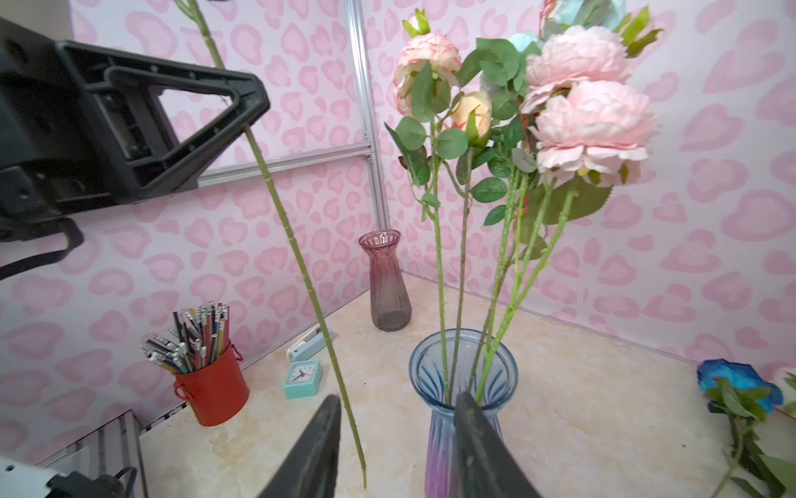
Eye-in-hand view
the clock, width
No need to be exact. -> Around 7 cm
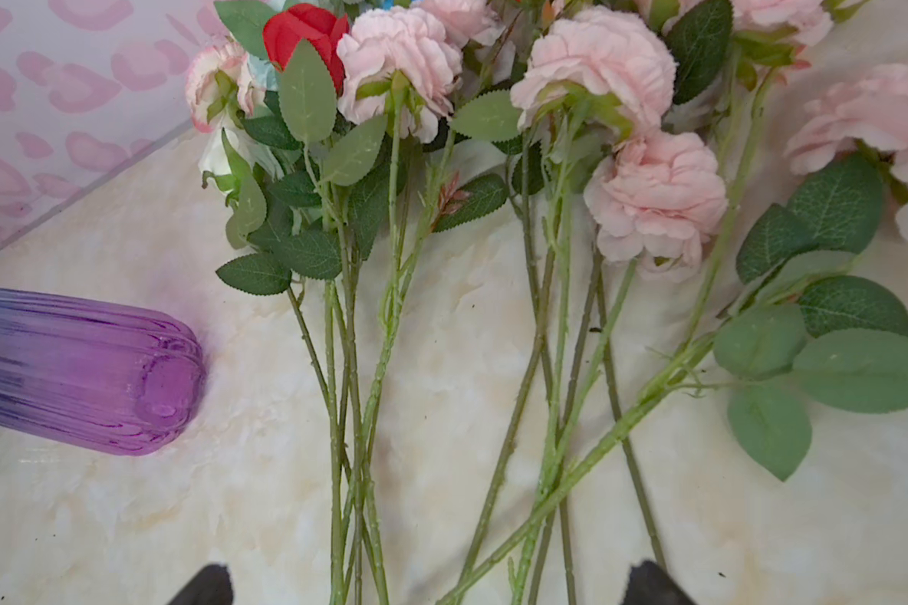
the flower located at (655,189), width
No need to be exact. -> Around 6 cm
